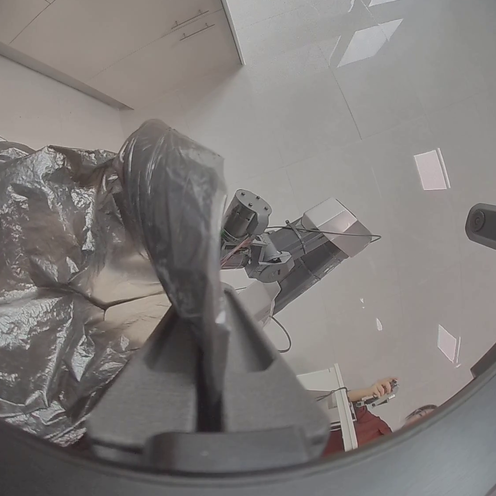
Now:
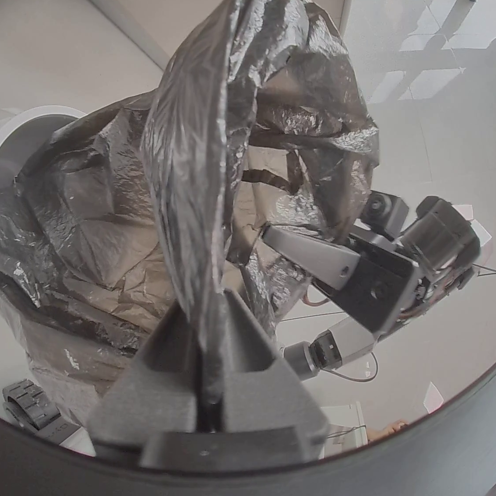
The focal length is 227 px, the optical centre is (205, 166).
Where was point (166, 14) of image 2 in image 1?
[64, 50]
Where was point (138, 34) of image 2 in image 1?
[50, 70]
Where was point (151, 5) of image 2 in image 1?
[47, 47]
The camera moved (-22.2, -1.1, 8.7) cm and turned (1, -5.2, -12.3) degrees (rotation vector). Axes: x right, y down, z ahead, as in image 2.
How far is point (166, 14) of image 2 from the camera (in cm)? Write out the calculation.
In image 1: (64, 50)
Lens distortion: too large to triangulate
Depth by eye ≈ 64.0 cm
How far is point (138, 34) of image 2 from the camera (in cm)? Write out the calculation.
In image 1: (50, 70)
Lens distortion: too large to triangulate
Depth by eye ≈ 76.3 cm
